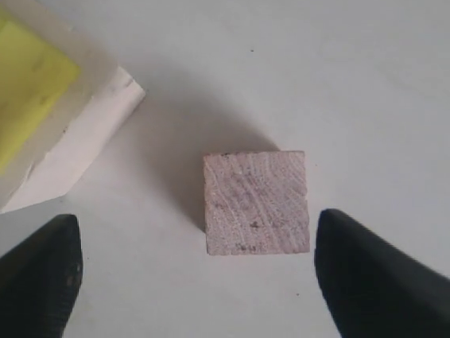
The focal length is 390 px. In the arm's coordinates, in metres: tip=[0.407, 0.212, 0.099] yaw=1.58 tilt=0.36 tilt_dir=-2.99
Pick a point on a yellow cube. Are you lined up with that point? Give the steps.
Yellow cube: pixel (3, 77)
Where the gripper would land: (201, 201)
Error right in the image ≈ -0.061 m
Error up in the image ≈ 0.049 m
Image right, in the arm's axes = (cos(yaw), sin(yaw)) = (cos(1.58), sin(1.58)) = (-0.009, 1.000)
Image up, in the arm's axes = (-sin(yaw), cos(yaw)) = (-1.000, -0.009)
Move = error right × image right + error up × image up = -0.061 × (-0.009, 1.000) + 0.049 × (-1.000, -0.009) = (-0.048, -0.061) m
New position = tip + move = (0.407, 0.212) + (-0.048, -0.061) = (0.359, 0.151) m
Length of the move = √((-0.048)² + (-0.061)²) = 0.078 m
Lined up (within 0.02 m)? 0.078 ≥ 0.02, so no
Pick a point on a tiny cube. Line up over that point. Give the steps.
Tiny cube: pixel (256, 212)
Where the gripper would land: (201, 201)
Error right in the image ≈ 0.026 m
Error up in the image ≈ -0.005 m
Image right, in the arm's axes = (cos(yaw), sin(yaw)) = (cos(1.58), sin(1.58)) = (-0.009, 1.000)
Image up, in the arm's axes = (-sin(yaw), cos(yaw)) = (-1.000, -0.009)
Move = error right × image right + error up × image up = 0.026 × (-0.009, 1.000) + (-0.005) × (-1.000, -0.009) = (0.005, 0.026) m
New position = tip + move = (0.407, 0.212) + (0.005, 0.026) = (0.412, 0.238) m
Length of the move = √(0.005² + 0.026²) = 0.026 m
Lined up already (within 0.02 m)? 0.026 ≥ 0.02, so no
